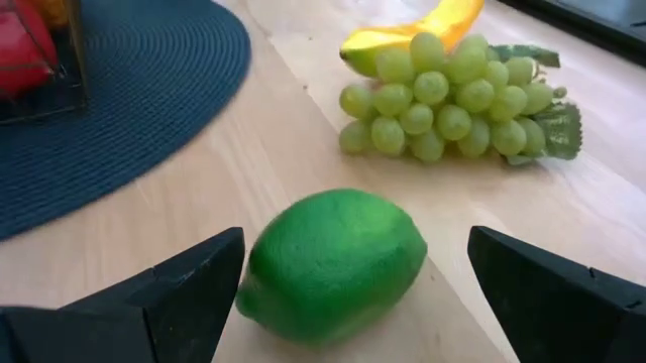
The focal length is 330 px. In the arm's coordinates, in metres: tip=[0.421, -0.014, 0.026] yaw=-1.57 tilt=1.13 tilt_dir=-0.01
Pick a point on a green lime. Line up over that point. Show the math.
Green lime: pixel (333, 259)
Where the gripper would land: (355, 238)
Error right in the picture ≈ -0.008 m
Error up in the picture ≈ -0.012 m
Picture right, in the arm's axes = (cos(yaw), sin(yaw)) = (cos(-1.57), sin(-1.57)) = (0.001, -1.000)
Picture up, in the arm's axes = (-sin(yaw), cos(yaw)) = (1.000, 0.001)
Move = error right × picture right + error up × picture up = -0.008 × (0.001, -1.000) + (-0.012) × (1.000, 0.001) = (-0.012, 0.008) m
Goal = tip + move = (0.421, -0.014) + (-0.012, 0.008) = (0.409, -0.006) m
Length of the move = √((-0.012)² + 0.008²) = 0.014 m
Lined up to begin with (within 0.02 m)? 0.014 < 0.02, so yes
